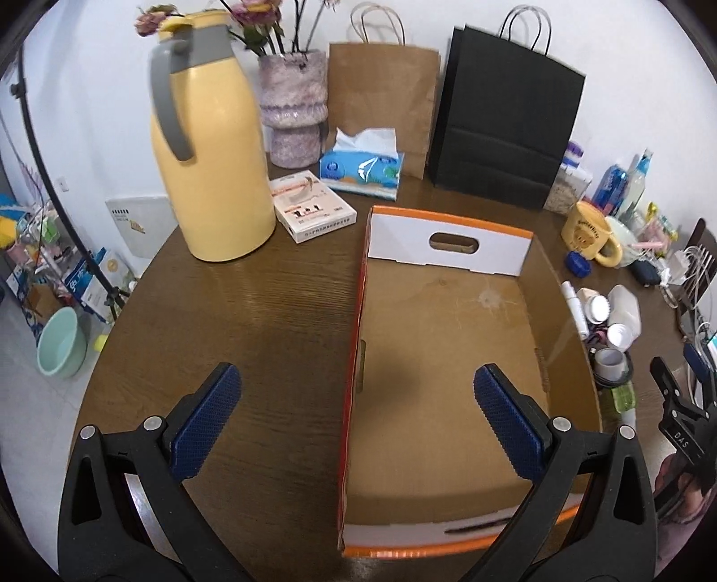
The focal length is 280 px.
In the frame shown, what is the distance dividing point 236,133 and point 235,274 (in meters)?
0.174

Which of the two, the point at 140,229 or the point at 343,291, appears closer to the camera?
the point at 343,291

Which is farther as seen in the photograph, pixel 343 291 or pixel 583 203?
pixel 583 203

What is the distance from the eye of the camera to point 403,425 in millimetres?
225

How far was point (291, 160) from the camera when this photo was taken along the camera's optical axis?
495 millimetres

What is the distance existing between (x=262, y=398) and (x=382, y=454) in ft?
0.396

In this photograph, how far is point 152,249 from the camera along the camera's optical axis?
36.16 inches

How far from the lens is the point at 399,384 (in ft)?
0.821

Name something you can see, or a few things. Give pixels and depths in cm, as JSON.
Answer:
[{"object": "empty cardboard box", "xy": [448, 358], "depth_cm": 26.9}]

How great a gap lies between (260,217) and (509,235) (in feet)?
1.064

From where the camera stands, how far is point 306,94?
39.3 cm

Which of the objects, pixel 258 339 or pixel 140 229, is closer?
pixel 258 339

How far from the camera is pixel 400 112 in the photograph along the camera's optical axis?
1.417ft

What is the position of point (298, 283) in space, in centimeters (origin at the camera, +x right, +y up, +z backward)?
(-6.9, 0.1, -32.5)

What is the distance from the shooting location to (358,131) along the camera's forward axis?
47.9 centimetres

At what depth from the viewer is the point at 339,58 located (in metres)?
0.388

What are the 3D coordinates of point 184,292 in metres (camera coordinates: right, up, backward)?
(-0.220, -0.010, -0.306)

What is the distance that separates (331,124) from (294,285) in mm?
363
